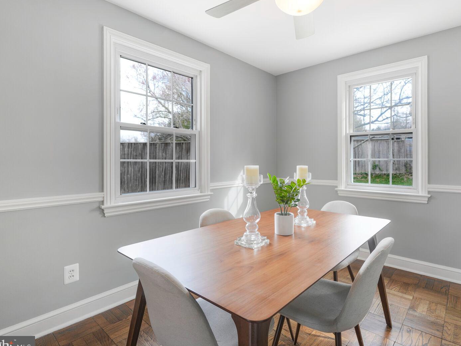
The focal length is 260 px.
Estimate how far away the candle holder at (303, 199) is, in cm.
170.3
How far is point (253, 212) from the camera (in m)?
1.228
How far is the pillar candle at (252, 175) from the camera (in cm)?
129.1
